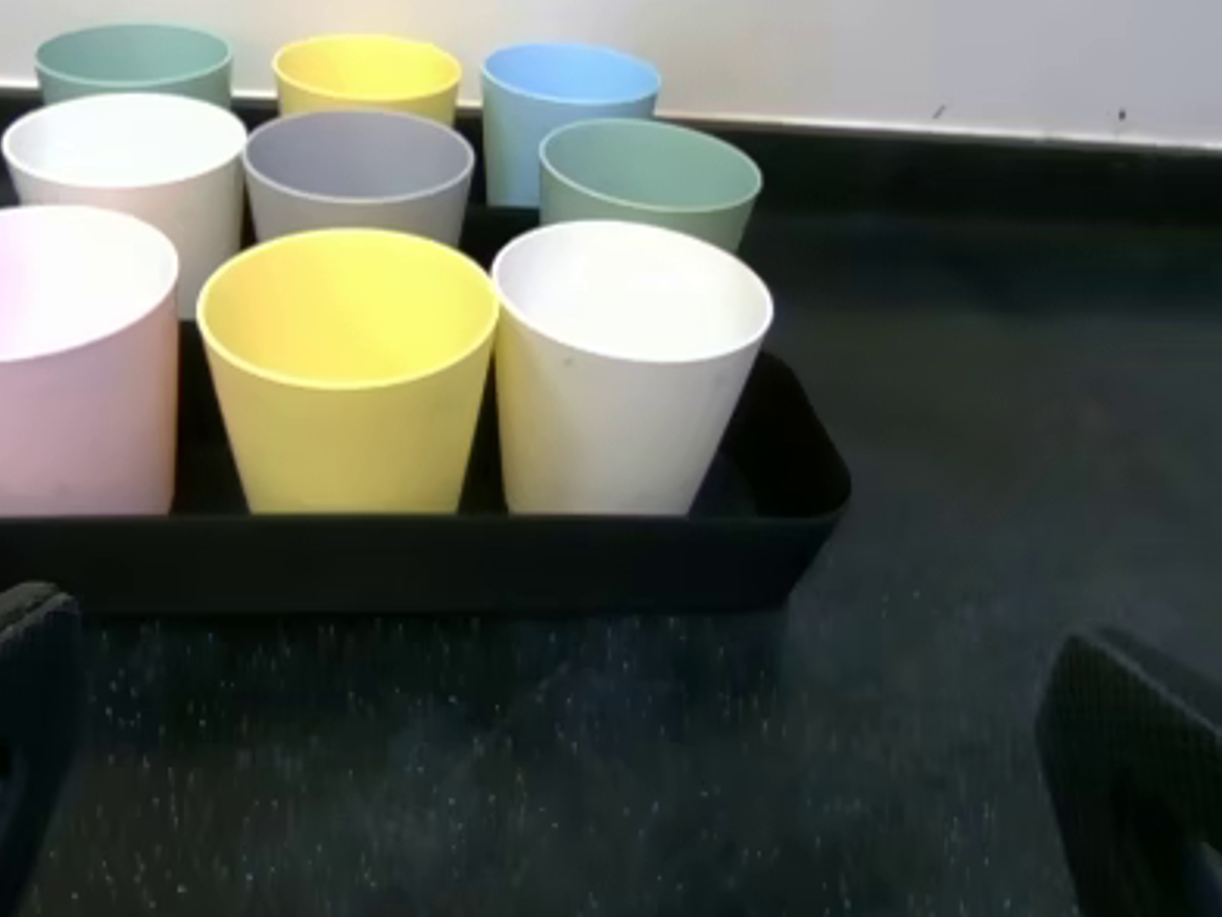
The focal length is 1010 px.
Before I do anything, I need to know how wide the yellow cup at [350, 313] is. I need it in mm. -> about 68 millimeters
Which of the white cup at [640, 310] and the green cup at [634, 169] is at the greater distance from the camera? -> the green cup
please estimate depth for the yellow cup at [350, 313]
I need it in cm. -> about 30.4 centimeters
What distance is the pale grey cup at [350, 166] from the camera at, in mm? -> about 385 millimeters
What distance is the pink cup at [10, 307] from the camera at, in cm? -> about 28.4 centimeters
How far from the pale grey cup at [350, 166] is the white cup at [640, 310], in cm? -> about 13.3 centimeters
